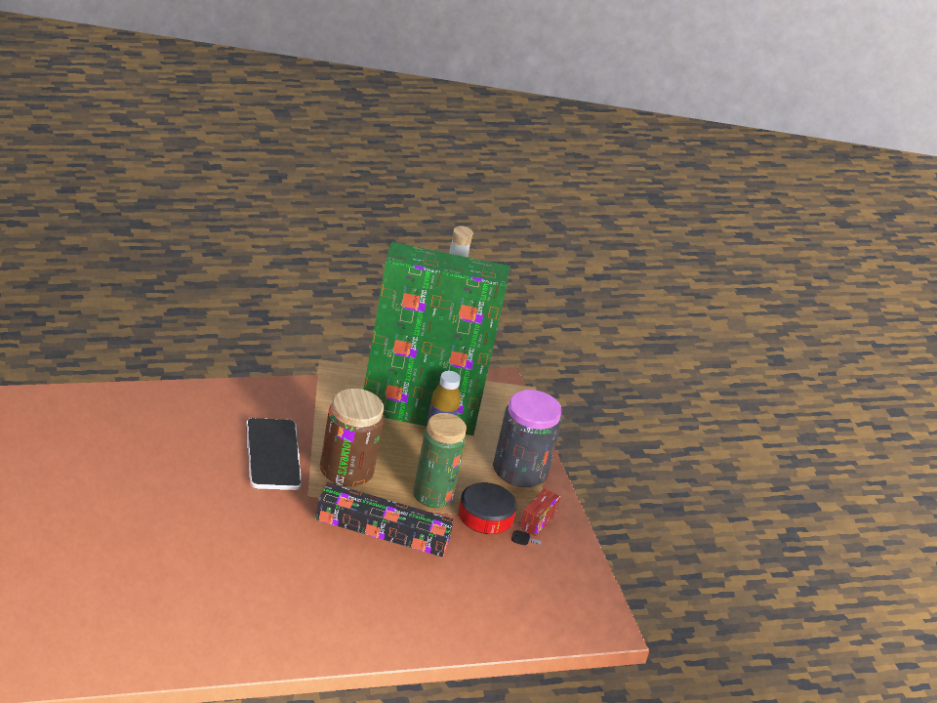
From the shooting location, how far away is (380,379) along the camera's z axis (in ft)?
9.907

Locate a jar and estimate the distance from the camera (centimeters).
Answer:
(439,460), 284.8 centimeters

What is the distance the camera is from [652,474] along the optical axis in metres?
4.058

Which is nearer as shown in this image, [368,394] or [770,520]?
[368,394]

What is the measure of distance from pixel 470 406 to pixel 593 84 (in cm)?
242.5

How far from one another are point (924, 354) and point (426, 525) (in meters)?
2.131

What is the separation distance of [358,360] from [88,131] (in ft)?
3.469

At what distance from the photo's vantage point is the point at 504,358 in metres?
4.297

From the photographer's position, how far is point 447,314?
9.631ft

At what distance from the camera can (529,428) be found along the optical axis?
9.563ft

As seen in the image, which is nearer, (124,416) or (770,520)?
(124,416)

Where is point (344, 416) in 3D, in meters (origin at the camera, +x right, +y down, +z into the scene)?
(-0.183, 0.095, 2.840)

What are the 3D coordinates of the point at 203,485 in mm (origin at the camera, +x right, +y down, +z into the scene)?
(-392, 199, 2863)

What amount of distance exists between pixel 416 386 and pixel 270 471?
0.275 meters

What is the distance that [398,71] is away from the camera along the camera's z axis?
5271 mm

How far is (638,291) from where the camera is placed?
15.113ft

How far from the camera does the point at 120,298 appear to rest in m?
4.235

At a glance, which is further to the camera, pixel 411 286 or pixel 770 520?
pixel 770 520
